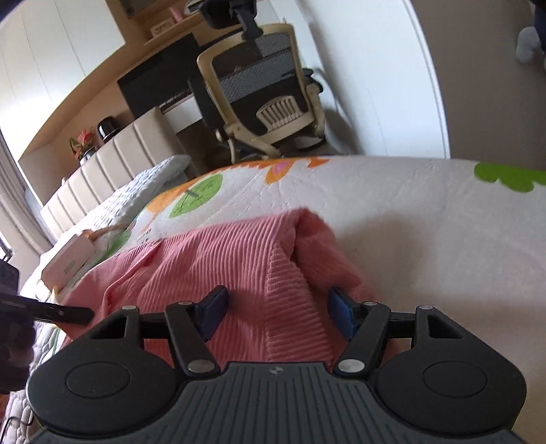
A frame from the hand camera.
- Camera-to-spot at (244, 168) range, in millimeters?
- 459 millimeters.
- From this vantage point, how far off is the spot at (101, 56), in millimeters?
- 1067 millimeters.
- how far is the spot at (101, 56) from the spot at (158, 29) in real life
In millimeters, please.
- 534 millimeters.
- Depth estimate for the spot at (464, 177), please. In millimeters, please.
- 182 millimeters.
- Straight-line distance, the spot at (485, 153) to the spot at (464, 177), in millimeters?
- 505 millimeters.
